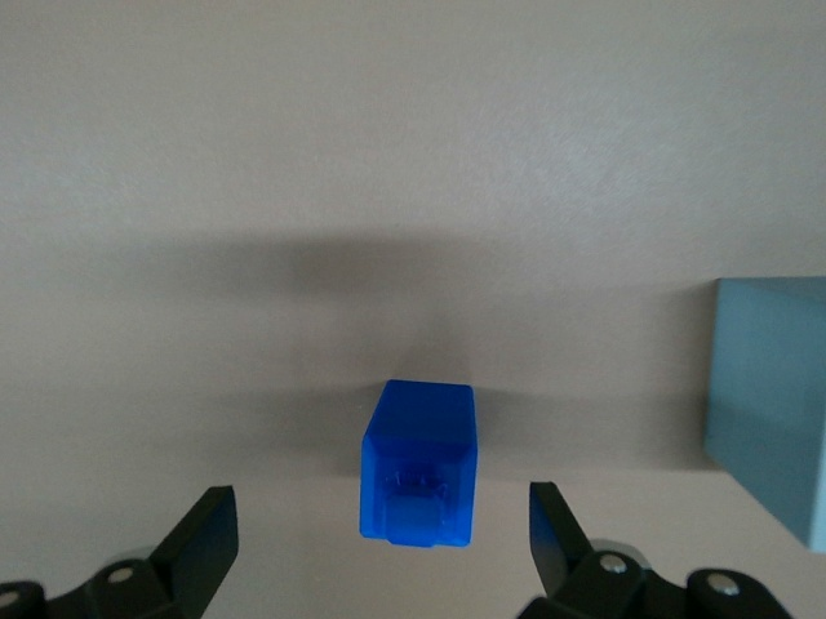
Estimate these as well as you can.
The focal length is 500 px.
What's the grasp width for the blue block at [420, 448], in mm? 43 millimetres
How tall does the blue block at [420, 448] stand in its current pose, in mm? 82 millimetres
